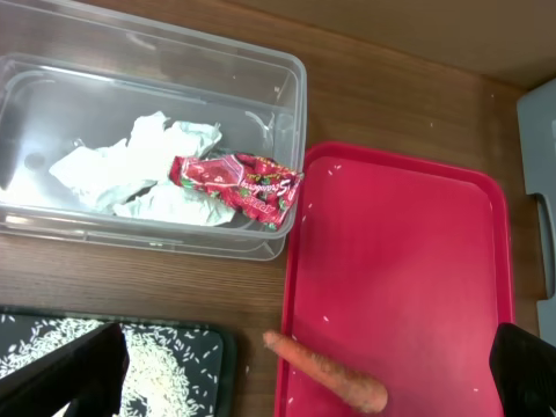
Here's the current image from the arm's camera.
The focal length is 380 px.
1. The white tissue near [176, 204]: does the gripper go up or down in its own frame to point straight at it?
Down
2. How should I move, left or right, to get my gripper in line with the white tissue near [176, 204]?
Left
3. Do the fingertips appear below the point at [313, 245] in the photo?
Yes
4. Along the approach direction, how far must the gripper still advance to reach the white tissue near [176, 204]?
276 mm
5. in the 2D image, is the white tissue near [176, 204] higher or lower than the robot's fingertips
Higher
